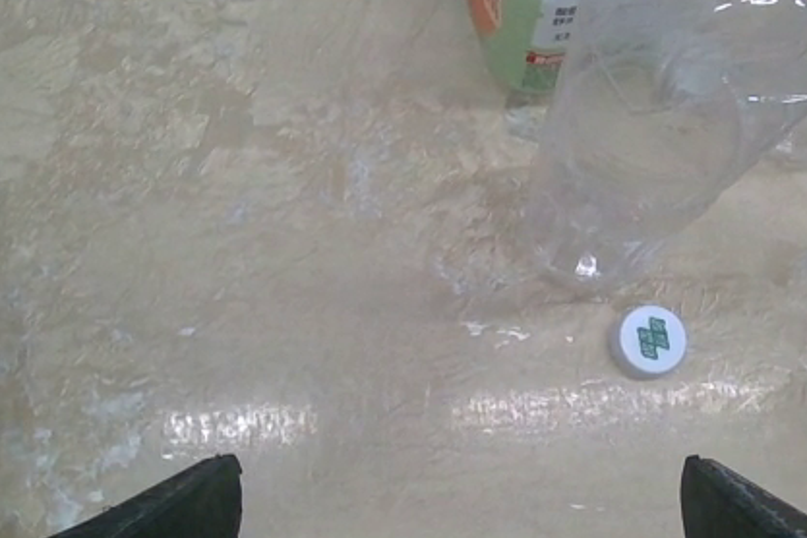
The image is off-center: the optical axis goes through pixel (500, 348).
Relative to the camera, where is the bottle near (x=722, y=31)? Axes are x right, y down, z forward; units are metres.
(0.047, -0.067, 0.159)

